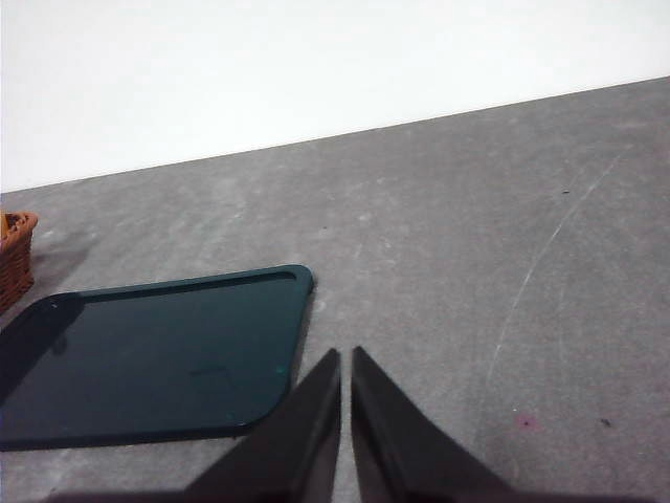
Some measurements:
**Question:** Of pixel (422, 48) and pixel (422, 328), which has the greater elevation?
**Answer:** pixel (422, 48)

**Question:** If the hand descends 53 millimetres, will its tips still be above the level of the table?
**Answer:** yes

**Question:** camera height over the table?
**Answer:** around 215 millimetres

